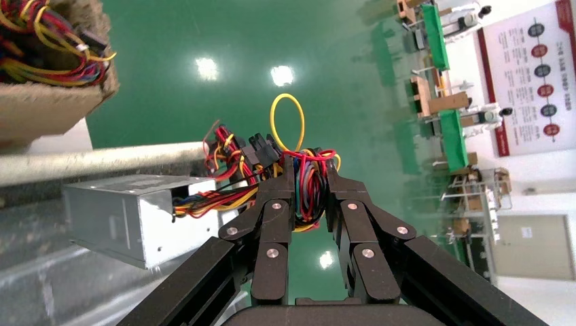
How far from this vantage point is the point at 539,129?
17.599 ft

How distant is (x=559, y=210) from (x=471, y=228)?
156.0 centimetres

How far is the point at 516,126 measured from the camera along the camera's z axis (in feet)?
18.05

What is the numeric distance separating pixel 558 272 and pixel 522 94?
3537 millimetres

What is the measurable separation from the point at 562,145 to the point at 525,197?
3.703 ft

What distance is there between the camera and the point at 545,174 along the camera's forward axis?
216.65 inches

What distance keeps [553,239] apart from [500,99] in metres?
2.90

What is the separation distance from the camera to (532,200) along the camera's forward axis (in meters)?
5.68

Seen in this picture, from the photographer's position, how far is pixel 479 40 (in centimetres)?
528.3

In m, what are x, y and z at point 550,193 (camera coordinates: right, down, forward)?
(4.917, 0.522, 5.537)

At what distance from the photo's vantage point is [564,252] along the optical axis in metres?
5.63

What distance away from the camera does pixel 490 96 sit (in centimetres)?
545.4

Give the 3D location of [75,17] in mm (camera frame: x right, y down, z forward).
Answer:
(-232, -160, 317)

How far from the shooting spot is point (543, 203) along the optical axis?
5618 mm

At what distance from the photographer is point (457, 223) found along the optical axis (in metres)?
5.82

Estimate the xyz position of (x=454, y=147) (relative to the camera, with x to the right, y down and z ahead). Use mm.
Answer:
(2780, -315, 4995)
